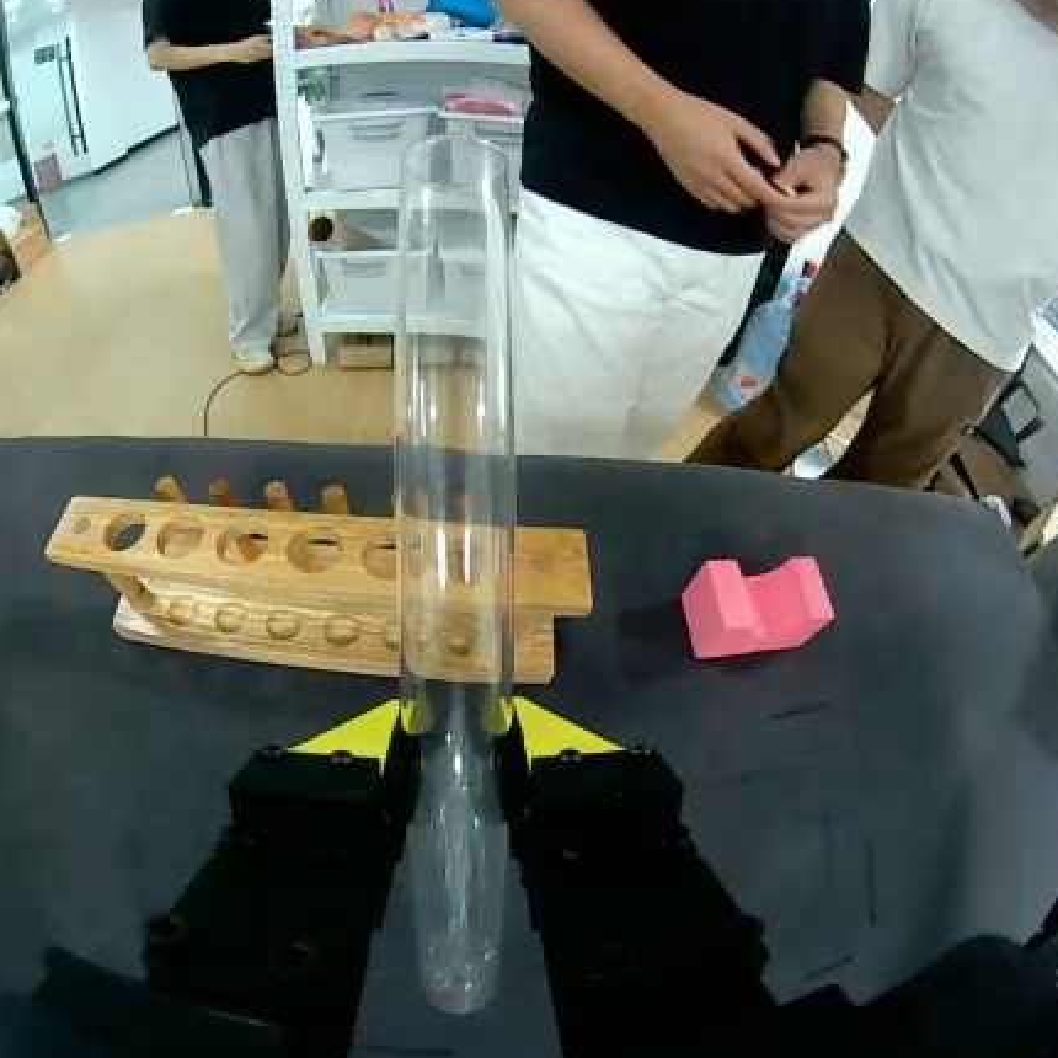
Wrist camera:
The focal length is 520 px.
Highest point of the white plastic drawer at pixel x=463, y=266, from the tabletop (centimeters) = 20.6
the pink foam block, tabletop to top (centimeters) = 3.9
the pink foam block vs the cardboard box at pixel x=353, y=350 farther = cardboard box
